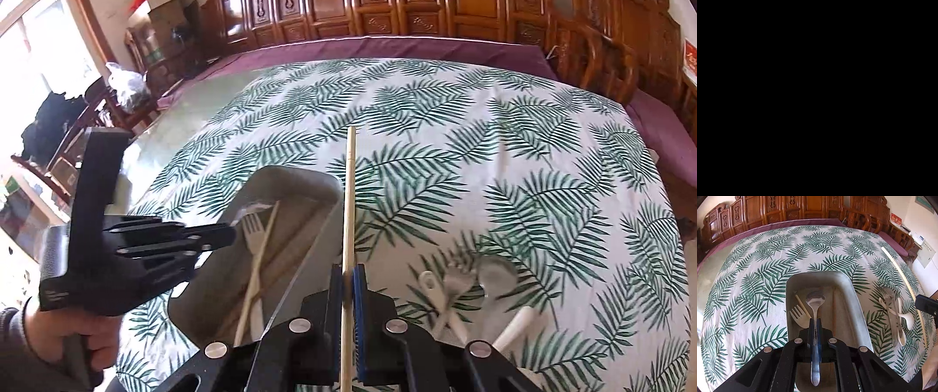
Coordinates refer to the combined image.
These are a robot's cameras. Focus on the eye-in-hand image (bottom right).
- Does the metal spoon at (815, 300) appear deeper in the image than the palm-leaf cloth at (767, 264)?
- no
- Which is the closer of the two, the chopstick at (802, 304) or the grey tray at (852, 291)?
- The grey tray, I think.
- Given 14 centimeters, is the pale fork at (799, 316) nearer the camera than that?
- no
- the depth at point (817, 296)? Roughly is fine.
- Point (817, 296) sits about 14 centimeters away.
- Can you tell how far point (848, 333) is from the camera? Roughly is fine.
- 18 centimeters, roughly.
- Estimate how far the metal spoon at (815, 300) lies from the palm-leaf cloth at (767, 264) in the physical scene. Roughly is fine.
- Straight line: 22 centimeters.
